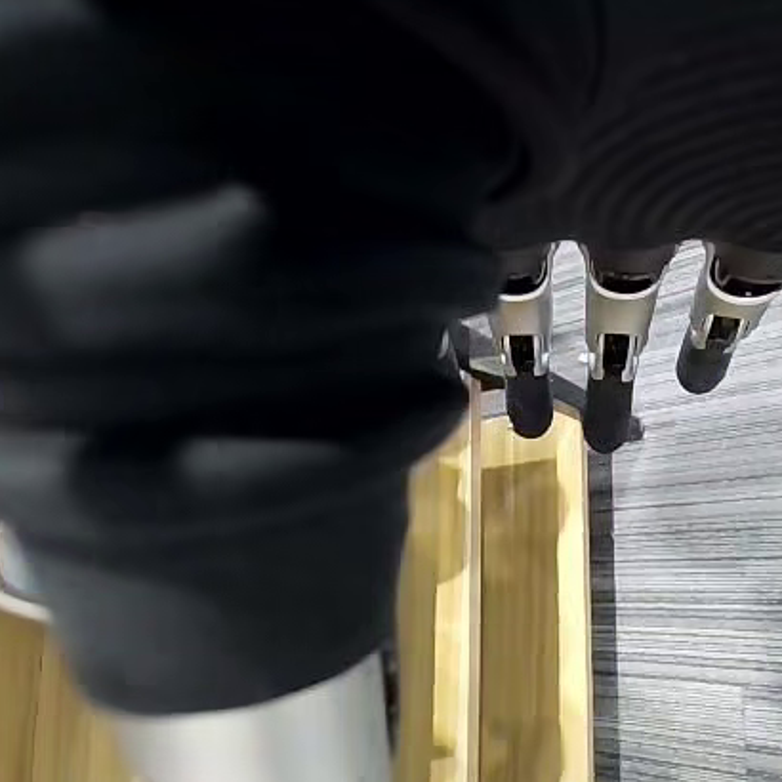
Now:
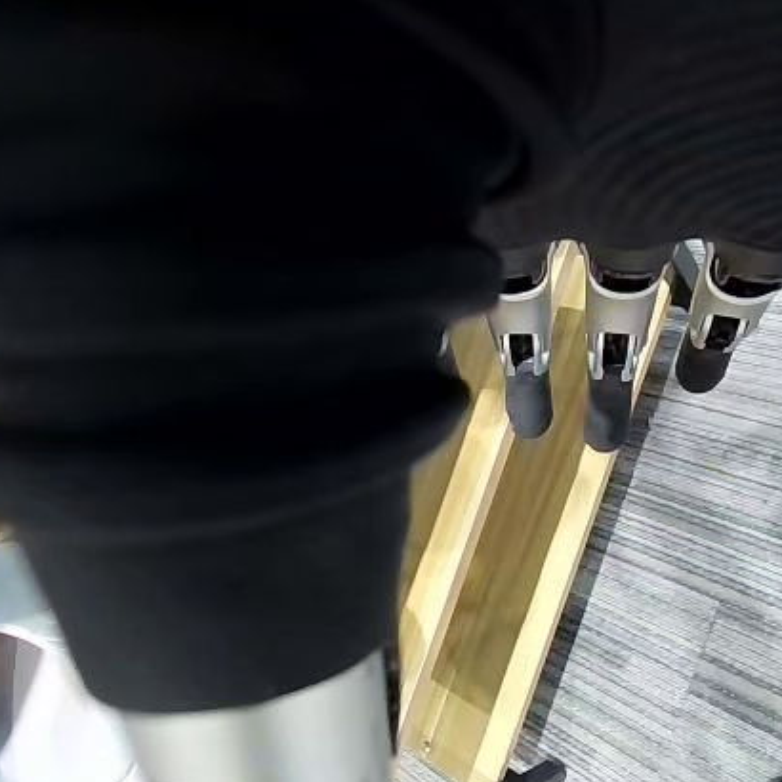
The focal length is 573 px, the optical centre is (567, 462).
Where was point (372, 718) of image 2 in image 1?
on the gripper
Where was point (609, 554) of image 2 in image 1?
[621, 674]
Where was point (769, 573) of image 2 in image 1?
[775, 641]
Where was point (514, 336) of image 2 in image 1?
on the gripper
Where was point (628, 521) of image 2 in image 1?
[628, 636]
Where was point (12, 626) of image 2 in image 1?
out of view
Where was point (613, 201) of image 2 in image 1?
on the gripper
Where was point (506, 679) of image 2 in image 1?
out of view
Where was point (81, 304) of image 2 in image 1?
on the gripper
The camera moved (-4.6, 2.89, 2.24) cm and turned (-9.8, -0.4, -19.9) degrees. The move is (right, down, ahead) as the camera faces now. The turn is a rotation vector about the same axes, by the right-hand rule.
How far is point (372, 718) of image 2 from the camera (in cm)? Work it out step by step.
In image 1: it moves with the camera, so can't triangulate
Depth ~ 6.2 cm
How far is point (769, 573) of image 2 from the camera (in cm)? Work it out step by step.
In image 1: (775, 641)
Lens distortion: small
Without the rotation = (775, 641) rotated by (9.8, 0.4, 19.9) degrees = (716, 597)
Parallax in x = 716 - 769 = -53 px
Pixels from centre = 716 - 567 = 149 px
Depth = (focal length * move right - pixels from centre * move ahead) / parallax = (573 * (-4.6) - 149 * 2.24) / (-53) = (-2635.8 - 333.76) / (-53) = -2969.56 / (-53) = 56.0 cm
